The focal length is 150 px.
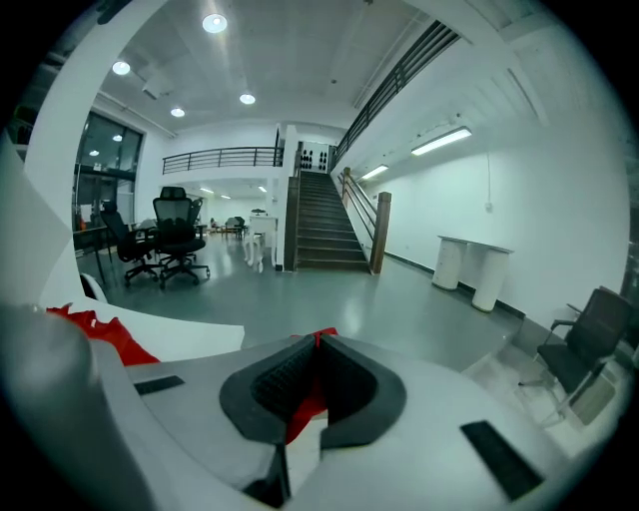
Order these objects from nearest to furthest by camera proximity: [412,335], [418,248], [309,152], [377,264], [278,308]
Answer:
1. [412,335]
2. [278,308]
3. [377,264]
4. [418,248]
5. [309,152]

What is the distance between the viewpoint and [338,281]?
76.72 inches

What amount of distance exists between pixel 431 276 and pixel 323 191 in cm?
356.8

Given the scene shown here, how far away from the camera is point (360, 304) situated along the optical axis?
4.703 feet

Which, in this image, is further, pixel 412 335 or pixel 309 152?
pixel 309 152

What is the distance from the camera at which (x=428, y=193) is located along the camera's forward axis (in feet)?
8.54

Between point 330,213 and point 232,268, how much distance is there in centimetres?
244.2

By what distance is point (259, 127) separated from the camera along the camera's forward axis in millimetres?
4568

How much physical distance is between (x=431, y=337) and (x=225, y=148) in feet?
24.06

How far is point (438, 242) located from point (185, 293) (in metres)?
3.92

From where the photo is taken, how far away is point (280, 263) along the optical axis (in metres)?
2.13

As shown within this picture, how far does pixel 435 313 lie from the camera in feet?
4.17

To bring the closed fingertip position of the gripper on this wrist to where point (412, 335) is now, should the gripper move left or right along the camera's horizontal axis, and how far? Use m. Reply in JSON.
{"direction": "right", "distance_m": 0.738}

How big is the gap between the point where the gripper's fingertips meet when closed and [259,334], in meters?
1.04

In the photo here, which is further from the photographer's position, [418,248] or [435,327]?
[418,248]

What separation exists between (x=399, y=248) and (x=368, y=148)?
2509 millimetres

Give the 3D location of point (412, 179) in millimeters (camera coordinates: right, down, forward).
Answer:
(2225, -1934, 3003)

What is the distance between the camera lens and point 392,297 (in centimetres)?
159.8

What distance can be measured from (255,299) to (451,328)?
1.85 m

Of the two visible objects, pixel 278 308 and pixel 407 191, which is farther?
pixel 407 191

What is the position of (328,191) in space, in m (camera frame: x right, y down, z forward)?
(0.294, -2.091, 4.315)

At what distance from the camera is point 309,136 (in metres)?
5.57

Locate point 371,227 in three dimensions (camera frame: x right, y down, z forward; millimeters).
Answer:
(1042, -659, 2860)

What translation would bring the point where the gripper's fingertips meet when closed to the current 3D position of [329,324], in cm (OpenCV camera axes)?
(9.1, 45.0, 101.5)

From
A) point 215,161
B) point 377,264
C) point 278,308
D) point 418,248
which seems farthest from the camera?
point 215,161

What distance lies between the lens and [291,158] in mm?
1840

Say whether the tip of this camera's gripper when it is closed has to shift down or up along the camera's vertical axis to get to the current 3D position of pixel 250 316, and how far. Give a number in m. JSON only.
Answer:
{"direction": "down", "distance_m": 0.401}
